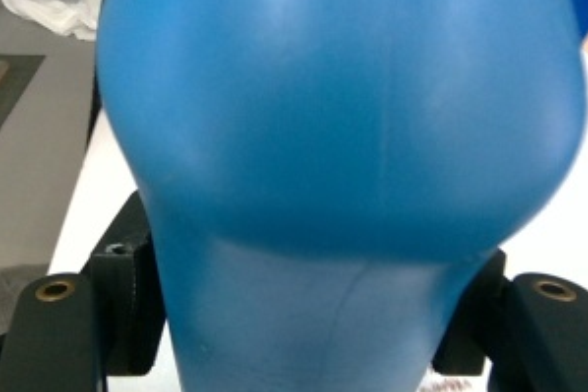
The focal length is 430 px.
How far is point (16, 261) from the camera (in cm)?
106.6
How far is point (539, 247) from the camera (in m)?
0.29
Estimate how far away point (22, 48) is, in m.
1.71
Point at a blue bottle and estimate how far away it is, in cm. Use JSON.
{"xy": [343, 91], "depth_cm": 4.1}
